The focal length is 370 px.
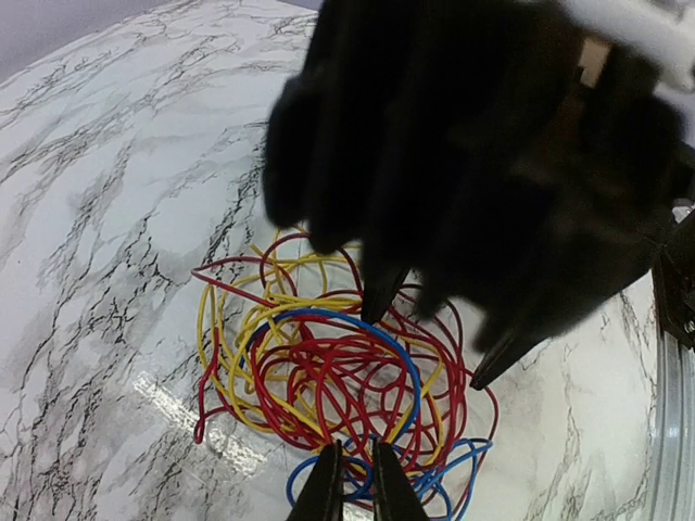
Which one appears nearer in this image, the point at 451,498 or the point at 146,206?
the point at 451,498

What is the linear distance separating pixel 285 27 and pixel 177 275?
363 mm

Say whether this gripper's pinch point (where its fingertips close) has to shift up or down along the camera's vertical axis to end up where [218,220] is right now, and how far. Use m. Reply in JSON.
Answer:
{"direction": "up", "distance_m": 0.080}

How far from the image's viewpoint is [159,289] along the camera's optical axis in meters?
0.170

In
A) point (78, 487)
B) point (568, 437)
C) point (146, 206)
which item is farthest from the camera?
point (146, 206)

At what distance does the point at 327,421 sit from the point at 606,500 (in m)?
0.173

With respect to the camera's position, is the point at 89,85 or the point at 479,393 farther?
the point at 89,85

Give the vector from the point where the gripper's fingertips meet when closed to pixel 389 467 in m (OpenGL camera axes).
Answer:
(0.007, 0.007, 0.017)

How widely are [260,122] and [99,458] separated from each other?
0.244 m

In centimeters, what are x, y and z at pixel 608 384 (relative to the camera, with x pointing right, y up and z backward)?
(16.7, -7.7, -19.3)

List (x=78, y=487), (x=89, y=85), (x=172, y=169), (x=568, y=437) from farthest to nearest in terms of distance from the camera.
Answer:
(x=89, y=85), (x=172, y=169), (x=568, y=437), (x=78, y=487)

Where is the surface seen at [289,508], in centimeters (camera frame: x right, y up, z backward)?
(-2.7, -10.0, -12.9)

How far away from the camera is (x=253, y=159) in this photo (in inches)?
9.27

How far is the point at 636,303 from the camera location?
241 millimetres

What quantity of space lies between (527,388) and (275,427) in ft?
0.445

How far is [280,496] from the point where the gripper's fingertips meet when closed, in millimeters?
65

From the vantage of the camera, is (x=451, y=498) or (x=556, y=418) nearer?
(x=451, y=498)

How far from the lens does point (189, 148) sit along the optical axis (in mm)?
231

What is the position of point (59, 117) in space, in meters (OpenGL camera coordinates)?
(-0.255, 0.130, -0.227)

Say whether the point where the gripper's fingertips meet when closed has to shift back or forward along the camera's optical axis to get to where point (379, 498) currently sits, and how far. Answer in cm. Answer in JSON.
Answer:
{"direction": "back", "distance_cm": 2.6}

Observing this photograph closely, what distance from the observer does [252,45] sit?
1.114ft

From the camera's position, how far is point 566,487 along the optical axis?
15.1 cm

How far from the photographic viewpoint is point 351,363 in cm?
16.4

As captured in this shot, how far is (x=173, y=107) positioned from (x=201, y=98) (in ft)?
0.086

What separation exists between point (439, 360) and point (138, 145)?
0.802 ft

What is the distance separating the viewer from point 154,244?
0.604 feet

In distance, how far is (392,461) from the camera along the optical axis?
0.079 m
